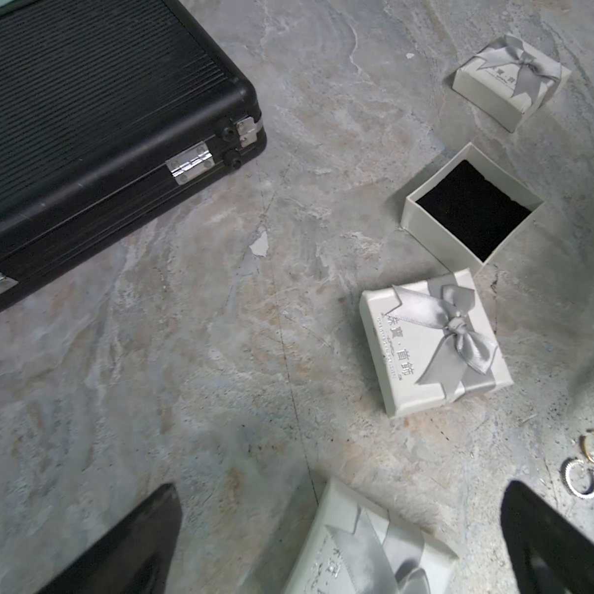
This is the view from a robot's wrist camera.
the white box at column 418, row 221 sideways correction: Right: 0.059 m
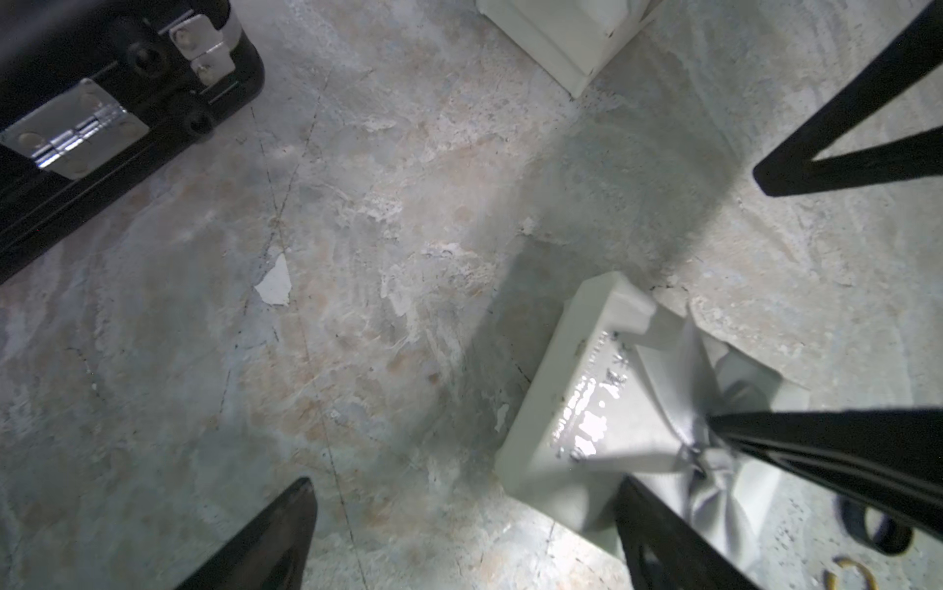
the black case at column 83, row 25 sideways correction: Left: 0.116 m
